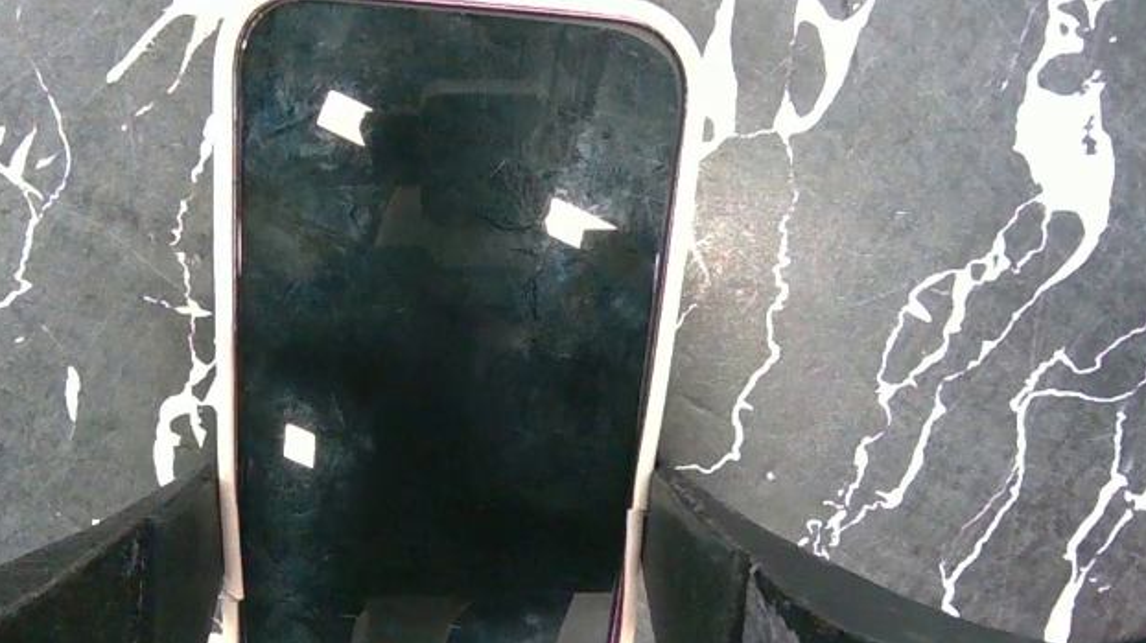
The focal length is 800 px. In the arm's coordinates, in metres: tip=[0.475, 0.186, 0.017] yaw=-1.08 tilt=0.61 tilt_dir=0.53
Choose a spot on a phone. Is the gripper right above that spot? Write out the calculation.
Phone: pixel (450, 382)
Spot straight below the gripper: (434, 484)
Error right in the image ≈ 0.003 m
Error up in the image ≈ 0.023 m
Image right, in the arm's axes = (cos(yaw), sin(yaw)) = (cos(-1.08), sin(-1.08)) = (0.471, -0.882)
Image up, in the arm's axes = (-sin(yaw), cos(yaw)) = (0.882, 0.471)
Move = error right × image right + error up × image up = 0.003 × (0.471, -0.882) + 0.023 × (0.882, 0.471) = (0.022, 0.008) m
Target = tip + move = (0.475, 0.186) + (0.022, 0.008) = (0.497, 0.194) m
Length of the move = √(0.022² + 0.008²) = 0.023 m
Lined up (within 0.02 m)? 0.023 ≥ 0.02, so no
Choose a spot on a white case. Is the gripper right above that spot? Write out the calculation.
White case: pixel (229, 308)
Spot straight below the gripper: (434, 484)
Error right in the image ≈ -0.032 m
Error up in the image ≈ 0.035 m
Image right, in the arm's axes = (cos(yaw), sin(yaw)) = (cos(-1.08), sin(-1.08)) = (0.471, -0.882)
Image up, in the arm's axes = (-sin(yaw), cos(yaw)) = (0.882, 0.471)
Move = error right × image right + error up × image up = -0.032 × (0.471, -0.882) + 0.035 × (0.882, 0.471) = (0.016, 0.045) m
Target = tip + move = (0.475, 0.186) + (0.016, 0.045) = (0.491, 0.231) m
Length of the move = √(0.016² + 0.045²) = 0.048 m
Lined up (within 0.02 m)? 0.048 ≥ 0.02, so no
